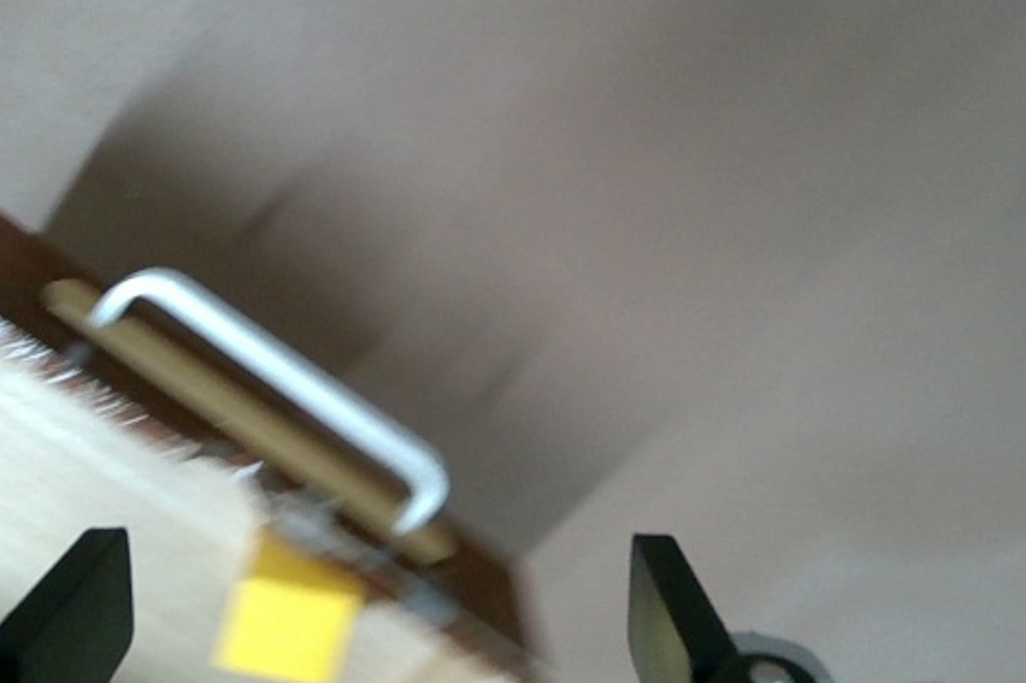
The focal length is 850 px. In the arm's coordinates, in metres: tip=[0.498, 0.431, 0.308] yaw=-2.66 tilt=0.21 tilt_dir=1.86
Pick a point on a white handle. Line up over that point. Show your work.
White handle: at (222, 326)
Spot straight below the gripper: (441, 171)
Offset right in the image ≈ -0.086 m
Offset up in the image ≈ -0.032 m
Image right, in the arm's axes = (cos(yaw), sin(yaw)) = (cos(-2.66), sin(-2.66)) = (-0.886, -0.463)
Image up, in the arm's axes = (-sin(yaw), cos(yaw)) = (0.463, -0.886)
Move = offset right × image right + offset up × image up = -0.086 × (-0.886, -0.463) + (-0.032) × (0.463, -0.886) = (0.061, 0.068) m
New position = tip + move = (0.498, 0.431) + (0.061, 0.068) = (0.559, 0.499) m
Distance to move = √(0.061² + 0.068²) = 0.091 m
Lined up to begin with (within 0.02 m)? 0.091 ≥ 0.02, so no
